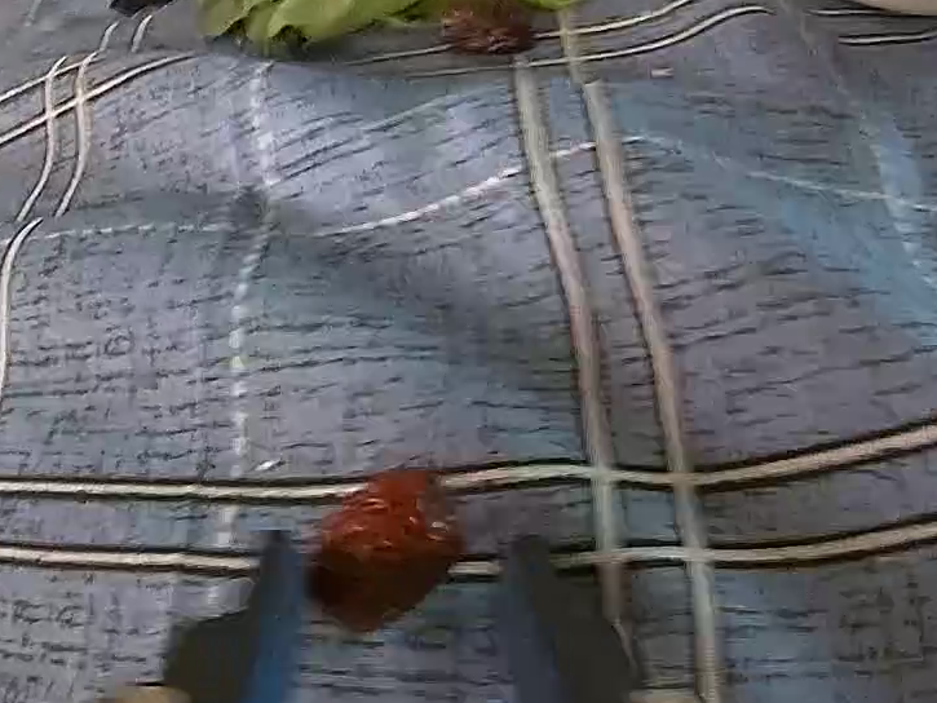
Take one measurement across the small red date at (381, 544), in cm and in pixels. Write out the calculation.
True span ≈ 2.0 cm
Endpoints: (345, 496), (422, 600)
Span in the image = √((422 − 345)² + (600 − 496)²) = 129 px
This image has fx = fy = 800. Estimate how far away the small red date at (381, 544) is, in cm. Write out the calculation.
Depth = focal length × true span ÷ span in the image = 800 × 2.0 ÷ 129 = 12.4 cm
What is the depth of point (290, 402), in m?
0.15
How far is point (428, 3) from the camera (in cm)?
22.8
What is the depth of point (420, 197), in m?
0.17
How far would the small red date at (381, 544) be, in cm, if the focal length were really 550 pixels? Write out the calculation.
Depth = focal length × true span ÷ span in the image = 550 × 2.0 ÷ 129 = 8.5 cm
